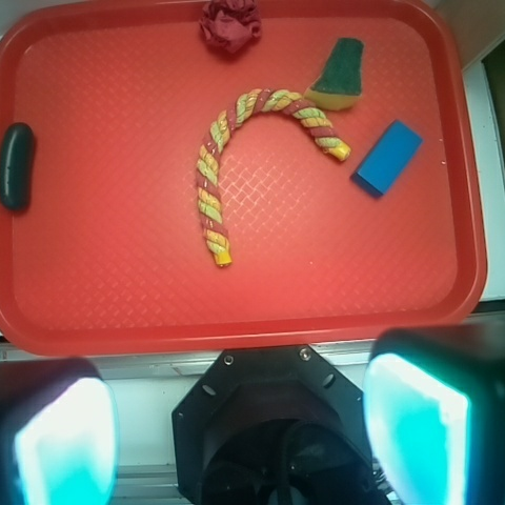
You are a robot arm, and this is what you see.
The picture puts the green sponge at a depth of 271 millimetres.
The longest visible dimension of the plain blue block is 65 millimetres.
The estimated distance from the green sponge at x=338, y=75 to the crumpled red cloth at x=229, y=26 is 94 millimetres.
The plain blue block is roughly 31 millimetres across.
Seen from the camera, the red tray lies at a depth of 279 millimetres.
